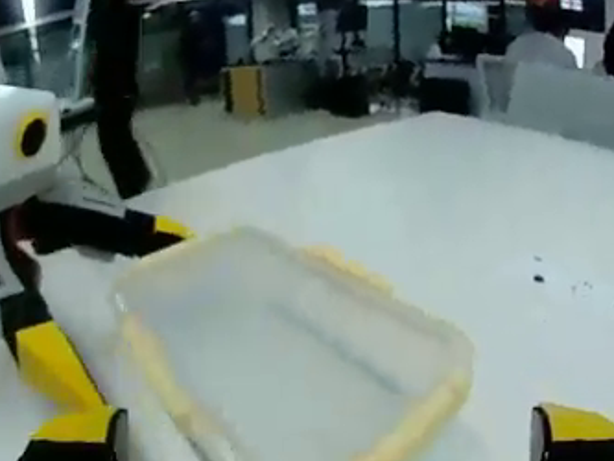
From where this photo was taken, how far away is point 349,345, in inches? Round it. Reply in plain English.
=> Maybe 10 inches.
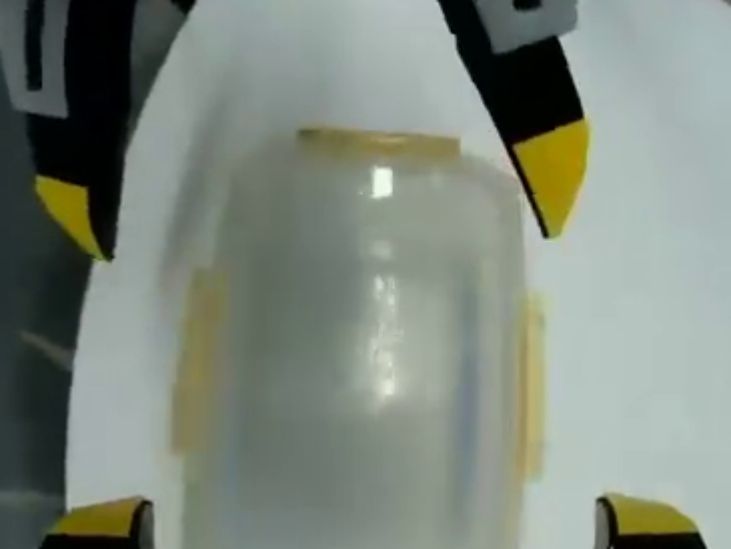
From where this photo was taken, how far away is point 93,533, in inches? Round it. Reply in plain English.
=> Maybe 3 inches.
